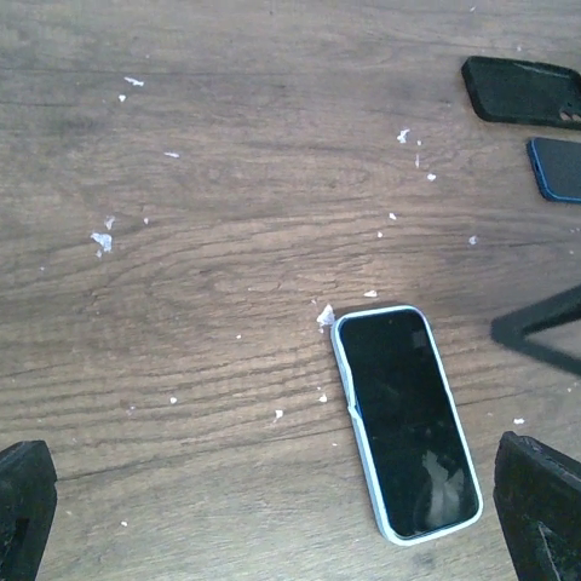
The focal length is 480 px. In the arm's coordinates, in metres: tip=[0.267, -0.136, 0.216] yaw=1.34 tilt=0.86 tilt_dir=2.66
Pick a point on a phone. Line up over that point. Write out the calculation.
Phone: at (418, 466)
Going straight down, the gripper lands at: (180, 481)
Error right in the image ≈ 0.154 m
Error up in the image ≈ 0.008 m
Image right, in the arm's axes = (cos(yaw), sin(yaw)) = (cos(1.34), sin(1.34)) = (0.229, 0.973)
Image up, in the arm's axes = (-sin(yaw), cos(yaw)) = (-0.973, 0.229)
Move = error right * image right + error up * image up = 0.154 * (0.229, 0.973) + 0.008 * (-0.973, 0.229) = (0.027, 0.152) m
Target = tip + move = (0.267, -0.136) + (0.027, 0.152) = (0.294, 0.016) m
Distance to move = sqrt(0.027^2 + 0.152^2) = 0.154 m
Already lined up (within 0.02 m)? 0.154 >= 0.02, so no
